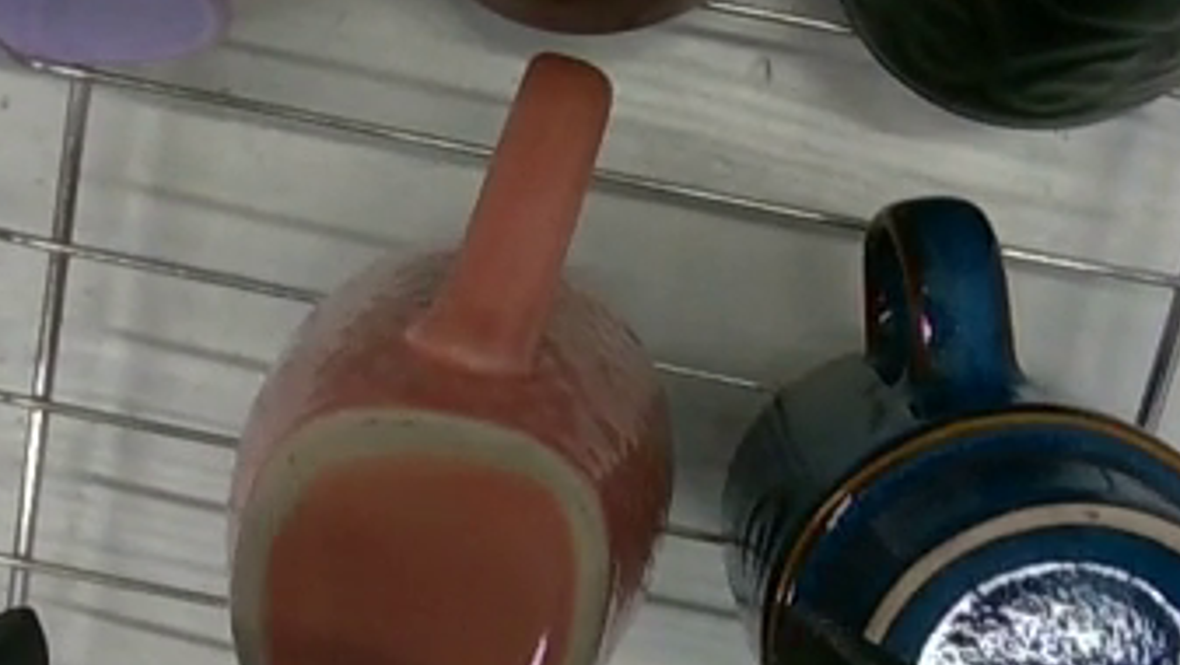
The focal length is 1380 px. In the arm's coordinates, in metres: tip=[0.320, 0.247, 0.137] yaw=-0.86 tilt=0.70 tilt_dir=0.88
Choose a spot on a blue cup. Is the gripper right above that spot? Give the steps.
Blue cup: pixel (1020, 544)
Going straight down, the gripper lands at: (410, 590)
Offset right in the image ≈ 0.069 m
Offset up in the image ≈ 0.005 m
Image right, in the arm's axes = (cos(yaw), sin(yaw)) = (cos(-0.86), sin(-0.86)) = (0.652, -0.758)
Image up, in the arm's axes = (-sin(yaw), cos(yaw)) = (0.758, 0.652)
Move = offset right × image right + offset up × image up = 0.069 × (0.652, -0.758) + 0.005 × (0.758, 0.652) = (0.049, -0.049) m
Target = tip + move = (0.320, 0.247) + (0.049, -0.049) = (0.369, 0.198) m
Length of the move = √(0.049² + (-0.049)²) = 0.069 m
Lined up (within 0.02 m)? 0.069 ≥ 0.02, so no
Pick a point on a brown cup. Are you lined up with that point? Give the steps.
Brown cup: pixel (449, 495)
Going straight down, the gripper lands at: (410, 590)
Offset right in the image ≈ 0.004 m
Offset up in the image ≈ 0.011 m
Image right, in the arm's axes = (cos(yaw), sin(yaw)) = (cos(-0.86), sin(-0.86)) = (0.652, -0.758)
Image up, in the arm's axes = (-sin(yaw), cos(yaw)) = (0.758, 0.652)
Move = offset right × image right + offset up × image up = 0.004 × (0.652, -0.758) + 0.011 × (0.758, 0.652) = (0.011, 0.004) m
Target = tip + move = (0.320, 0.247) + (0.011, 0.004) = (0.331, 0.251) m
Length of the move = √(0.011² + 0.004²) = 0.012 m
Lined up (within 0.02 m)? 0.012 < 0.02, so yes
